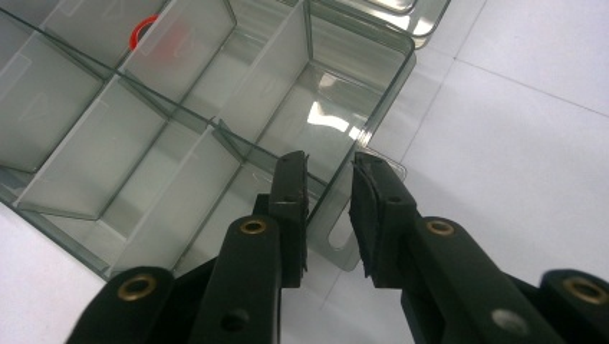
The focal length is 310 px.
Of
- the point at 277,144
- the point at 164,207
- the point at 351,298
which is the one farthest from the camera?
the point at 277,144

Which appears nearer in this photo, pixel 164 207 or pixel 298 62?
pixel 164 207

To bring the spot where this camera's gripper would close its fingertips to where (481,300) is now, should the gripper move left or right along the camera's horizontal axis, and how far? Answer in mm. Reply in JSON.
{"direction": "right", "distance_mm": 19}

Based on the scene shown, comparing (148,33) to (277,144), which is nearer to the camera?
(148,33)

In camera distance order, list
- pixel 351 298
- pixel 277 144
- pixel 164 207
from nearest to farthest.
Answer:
1. pixel 164 207
2. pixel 351 298
3. pixel 277 144

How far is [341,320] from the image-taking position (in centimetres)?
12.9

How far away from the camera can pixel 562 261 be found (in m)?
0.127

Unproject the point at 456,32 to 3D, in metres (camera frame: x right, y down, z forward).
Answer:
(0.079, -0.073, 0.161)

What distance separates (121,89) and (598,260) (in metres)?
0.206

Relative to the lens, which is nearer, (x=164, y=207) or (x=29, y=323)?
(x=164, y=207)

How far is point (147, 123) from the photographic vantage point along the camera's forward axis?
0.490 feet

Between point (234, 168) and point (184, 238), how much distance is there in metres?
0.038

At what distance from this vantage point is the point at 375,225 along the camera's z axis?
7.6 cm

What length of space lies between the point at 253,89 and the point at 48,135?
0.382 feet

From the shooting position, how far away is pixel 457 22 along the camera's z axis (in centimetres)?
16.2

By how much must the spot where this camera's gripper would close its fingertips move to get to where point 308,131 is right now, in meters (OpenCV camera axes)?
(-0.007, -0.026, 0.041)

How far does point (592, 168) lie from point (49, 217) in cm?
22.9

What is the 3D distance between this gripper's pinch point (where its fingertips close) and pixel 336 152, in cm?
4.0

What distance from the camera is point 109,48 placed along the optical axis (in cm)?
16.6

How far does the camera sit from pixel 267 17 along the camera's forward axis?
17.4 centimetres

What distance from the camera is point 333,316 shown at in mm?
130

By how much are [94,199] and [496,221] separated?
18.0 cm

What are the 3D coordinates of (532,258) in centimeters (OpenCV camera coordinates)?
(9.5, 3.6, 12.8)

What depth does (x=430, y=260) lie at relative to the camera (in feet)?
0.197

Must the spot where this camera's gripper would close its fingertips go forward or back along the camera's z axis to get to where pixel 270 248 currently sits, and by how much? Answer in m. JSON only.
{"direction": "back", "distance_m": 0.049}

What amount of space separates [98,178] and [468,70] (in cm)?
18.3

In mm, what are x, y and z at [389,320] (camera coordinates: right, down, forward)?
(35, 61, 127)
